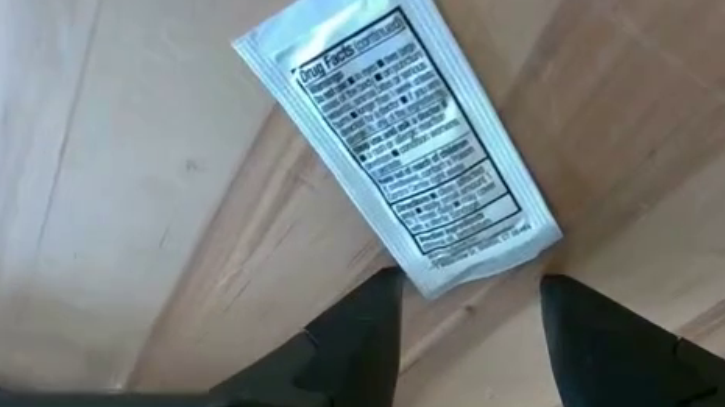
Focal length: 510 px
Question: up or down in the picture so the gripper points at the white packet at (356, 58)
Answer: up

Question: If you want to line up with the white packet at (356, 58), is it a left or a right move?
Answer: left

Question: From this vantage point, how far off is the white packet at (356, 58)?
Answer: approx. 7.6 cm

